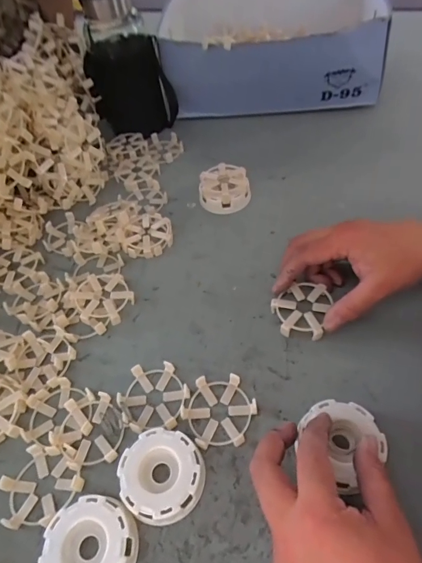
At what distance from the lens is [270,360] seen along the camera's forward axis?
14.38 inches

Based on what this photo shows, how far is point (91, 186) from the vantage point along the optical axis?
53.9cm

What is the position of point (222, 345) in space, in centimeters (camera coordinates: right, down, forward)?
(1.1, 6.3, 38.1)

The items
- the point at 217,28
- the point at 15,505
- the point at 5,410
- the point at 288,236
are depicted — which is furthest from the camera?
the point at 217,28

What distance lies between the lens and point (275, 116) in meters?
0.62

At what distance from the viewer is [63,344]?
15.62 inches

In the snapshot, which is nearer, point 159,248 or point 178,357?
point 178,357

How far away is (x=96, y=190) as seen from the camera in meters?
0.54

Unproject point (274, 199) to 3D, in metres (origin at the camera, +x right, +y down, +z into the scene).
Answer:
(0.084, -0.108, 0.511)

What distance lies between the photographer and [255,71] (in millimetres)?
556

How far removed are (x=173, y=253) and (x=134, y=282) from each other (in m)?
0.06

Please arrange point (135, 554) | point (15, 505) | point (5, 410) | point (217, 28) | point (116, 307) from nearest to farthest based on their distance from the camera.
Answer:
point (135, 554) < point (15, 505) < point (5, 410) < point (116, 307) < point (217, 28)

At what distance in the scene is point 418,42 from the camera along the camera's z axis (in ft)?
2.59

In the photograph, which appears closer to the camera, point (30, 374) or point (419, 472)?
point (419, 472)

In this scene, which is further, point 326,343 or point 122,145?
point 122,145

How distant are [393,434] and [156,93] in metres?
0.55

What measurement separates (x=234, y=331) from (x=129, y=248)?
164 mm

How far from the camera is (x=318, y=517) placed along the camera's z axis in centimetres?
22.1

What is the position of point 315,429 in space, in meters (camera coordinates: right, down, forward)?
(0.074, 0.105, 0.275)

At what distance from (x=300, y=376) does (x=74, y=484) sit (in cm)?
20.9

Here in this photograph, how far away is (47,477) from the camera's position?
32.1 centimetres

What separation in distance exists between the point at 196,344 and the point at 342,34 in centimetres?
43.6

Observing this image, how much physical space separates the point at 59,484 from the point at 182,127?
546mm
